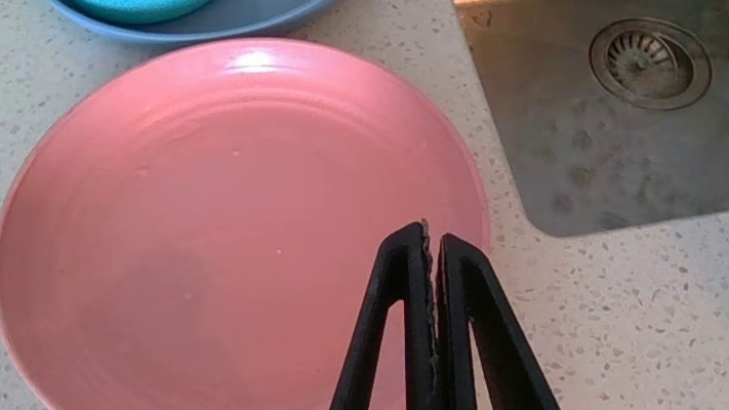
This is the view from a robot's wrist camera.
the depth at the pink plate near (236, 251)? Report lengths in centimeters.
29.9
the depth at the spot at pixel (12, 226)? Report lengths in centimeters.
28.2
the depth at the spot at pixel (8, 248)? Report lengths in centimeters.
27.7
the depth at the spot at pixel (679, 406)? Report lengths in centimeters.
26.7
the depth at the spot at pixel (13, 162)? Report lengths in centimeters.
32.7
